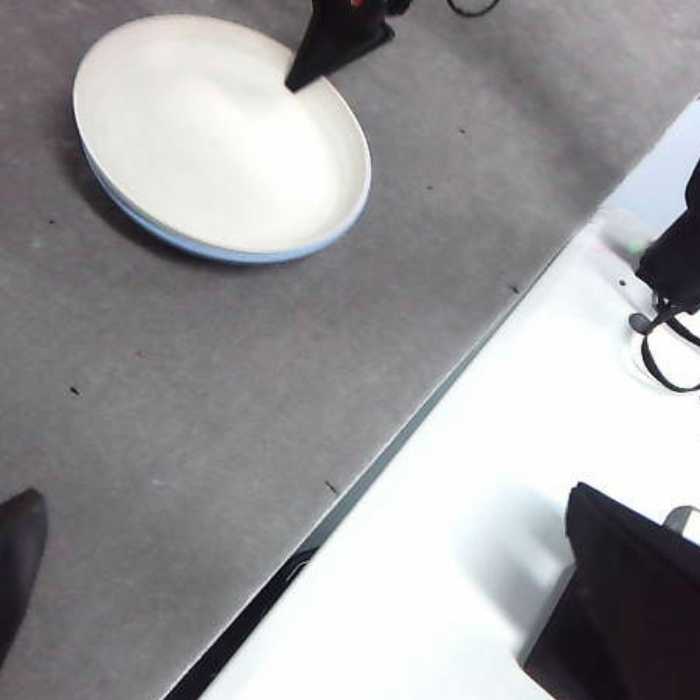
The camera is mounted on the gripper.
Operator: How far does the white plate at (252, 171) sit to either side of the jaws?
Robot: 4.3 cm left
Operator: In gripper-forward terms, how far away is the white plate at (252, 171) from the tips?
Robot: Approx. 41.2 cm
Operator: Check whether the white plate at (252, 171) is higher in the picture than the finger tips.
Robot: Yes
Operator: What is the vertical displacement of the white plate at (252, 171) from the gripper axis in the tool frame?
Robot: 0.5 cm up
